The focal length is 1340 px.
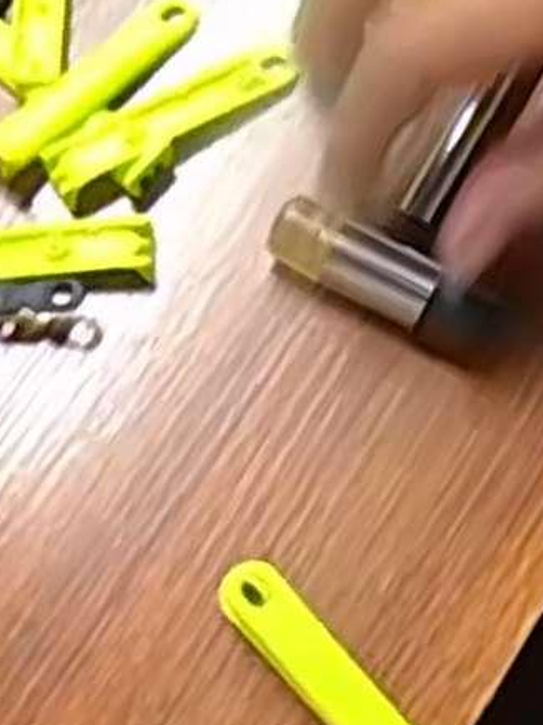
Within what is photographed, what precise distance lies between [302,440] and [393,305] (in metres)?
0.042

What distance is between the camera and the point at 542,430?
0.346 m

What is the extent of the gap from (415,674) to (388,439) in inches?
2.35

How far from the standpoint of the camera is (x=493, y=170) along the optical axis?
1.023 ft

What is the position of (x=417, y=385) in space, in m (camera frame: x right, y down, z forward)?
(0.038, 0.006, 0.353)

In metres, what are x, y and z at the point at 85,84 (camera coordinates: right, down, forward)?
(-0.051, -0.077, 0.369)

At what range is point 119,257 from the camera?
35.3 centimetres

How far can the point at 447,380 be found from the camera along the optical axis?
35.2cm

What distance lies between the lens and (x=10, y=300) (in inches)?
13.71

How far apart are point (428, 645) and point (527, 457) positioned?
0.177ft

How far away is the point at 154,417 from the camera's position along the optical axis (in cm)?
35.0

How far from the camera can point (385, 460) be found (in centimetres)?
34.5

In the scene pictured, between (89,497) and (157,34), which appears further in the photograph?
(157,34)

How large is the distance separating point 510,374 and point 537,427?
1.5 centimetres

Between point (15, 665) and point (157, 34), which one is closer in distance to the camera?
point (15, 665)

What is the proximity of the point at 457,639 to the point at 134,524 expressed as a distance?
86 mm

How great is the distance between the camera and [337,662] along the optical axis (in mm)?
317

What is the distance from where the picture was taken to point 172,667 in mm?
330

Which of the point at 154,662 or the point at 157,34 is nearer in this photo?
the point at 154,662

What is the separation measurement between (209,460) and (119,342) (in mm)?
41

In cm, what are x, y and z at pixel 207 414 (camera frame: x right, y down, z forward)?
(-1.7, 1.4, 35.0)
